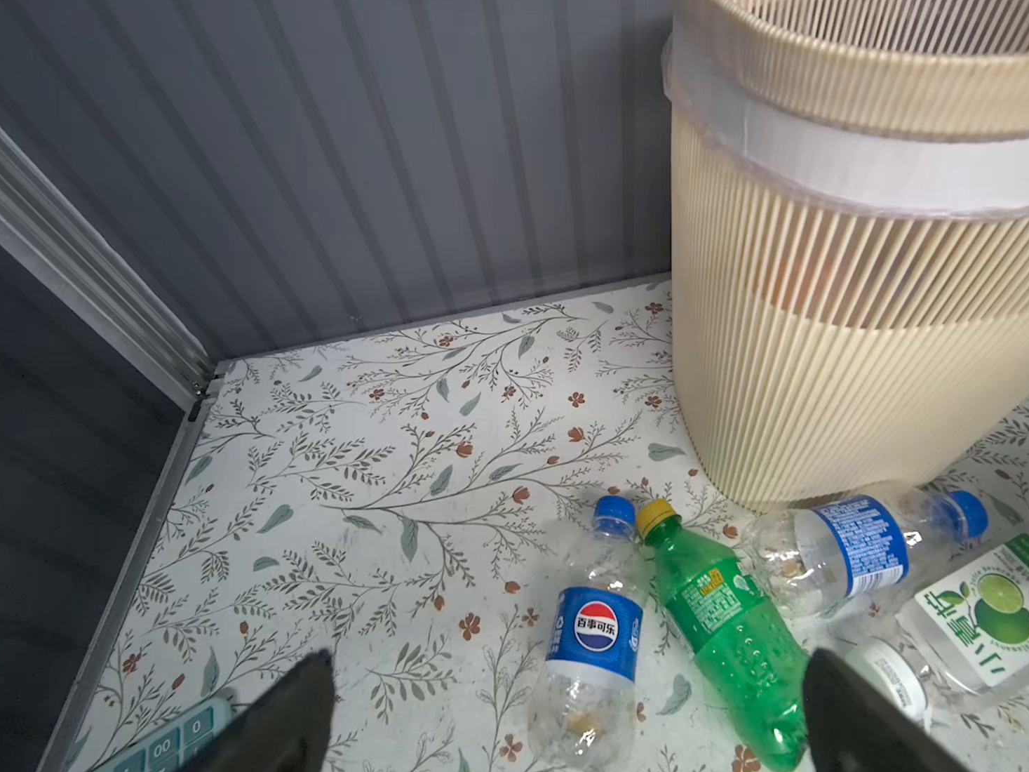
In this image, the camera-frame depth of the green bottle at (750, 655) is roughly 26.8 centimetres.
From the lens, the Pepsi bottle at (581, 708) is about 27.3 centimetres away.
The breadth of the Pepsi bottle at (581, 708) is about 5.4 centimetres.
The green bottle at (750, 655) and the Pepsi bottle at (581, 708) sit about 10.0 centimetres from each other.
